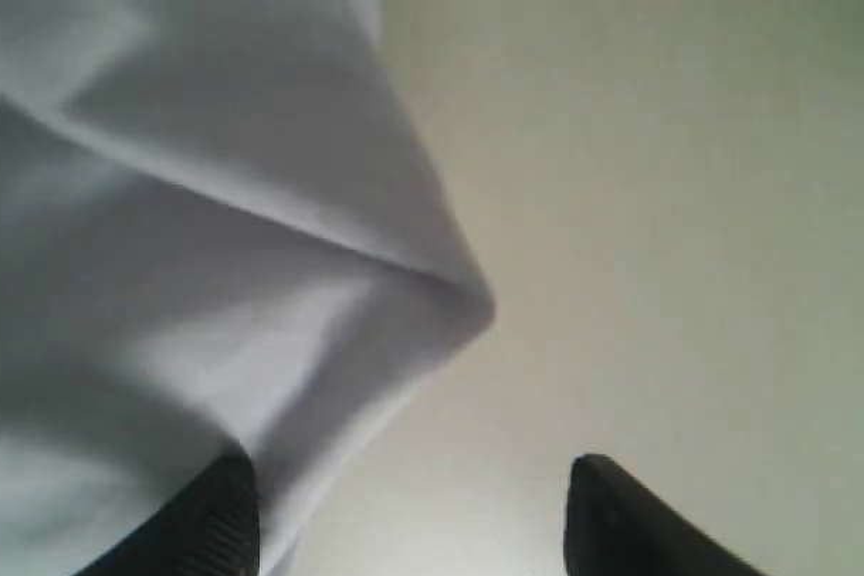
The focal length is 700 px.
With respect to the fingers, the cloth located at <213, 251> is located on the left.
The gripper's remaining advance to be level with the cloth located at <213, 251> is 14mm.
